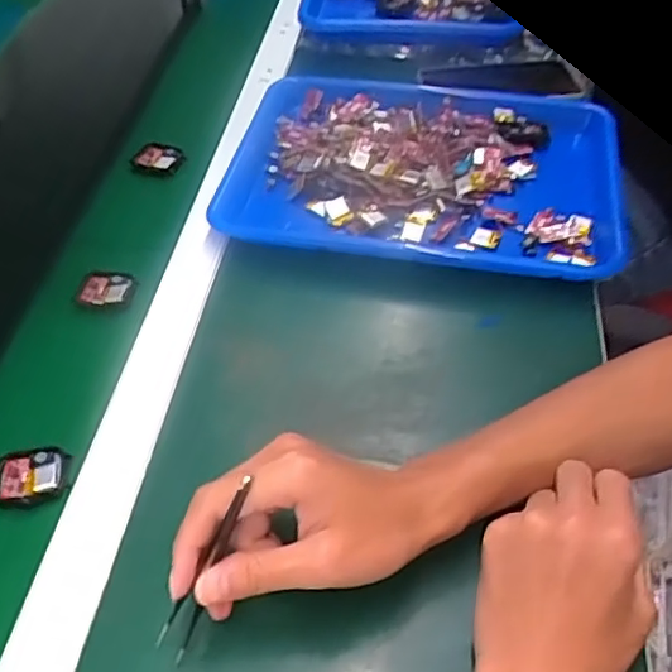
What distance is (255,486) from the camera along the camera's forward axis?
0.36 meters

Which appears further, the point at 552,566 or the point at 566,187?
the point at 566,187

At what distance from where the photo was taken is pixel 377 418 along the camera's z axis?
490mm

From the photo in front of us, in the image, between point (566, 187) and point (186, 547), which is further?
point (566, 187)

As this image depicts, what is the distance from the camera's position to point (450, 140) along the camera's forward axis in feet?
2.20

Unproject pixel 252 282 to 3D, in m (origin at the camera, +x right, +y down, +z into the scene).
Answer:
(-0.065, -0.041, 0.573)

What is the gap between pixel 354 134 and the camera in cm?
68.4

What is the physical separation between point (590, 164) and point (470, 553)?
395 millimetres

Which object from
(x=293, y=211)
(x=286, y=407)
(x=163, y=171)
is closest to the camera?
(x=286, y=407)

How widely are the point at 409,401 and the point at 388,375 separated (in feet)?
0.09

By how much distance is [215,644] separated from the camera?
0.40 meters

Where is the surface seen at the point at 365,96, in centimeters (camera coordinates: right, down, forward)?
(2.8, -22.2, 69.3)

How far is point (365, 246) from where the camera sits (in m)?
0.59

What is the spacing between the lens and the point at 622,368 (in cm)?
46.6

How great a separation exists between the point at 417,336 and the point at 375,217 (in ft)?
0.39

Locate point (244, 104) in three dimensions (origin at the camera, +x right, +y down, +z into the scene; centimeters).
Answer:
(-9.6, -24.3, 78.2)

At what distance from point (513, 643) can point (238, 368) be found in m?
0.26

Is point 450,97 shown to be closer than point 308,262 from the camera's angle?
No

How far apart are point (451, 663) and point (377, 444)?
0.465 feet

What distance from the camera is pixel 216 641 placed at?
40.3 cm

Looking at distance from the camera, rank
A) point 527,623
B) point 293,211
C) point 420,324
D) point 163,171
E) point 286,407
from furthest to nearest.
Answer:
point 163,171, point 293,211, point 420,324, point 286,407, point 527,623

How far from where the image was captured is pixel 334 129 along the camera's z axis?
2.236 feet

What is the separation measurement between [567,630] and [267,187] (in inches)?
17.20
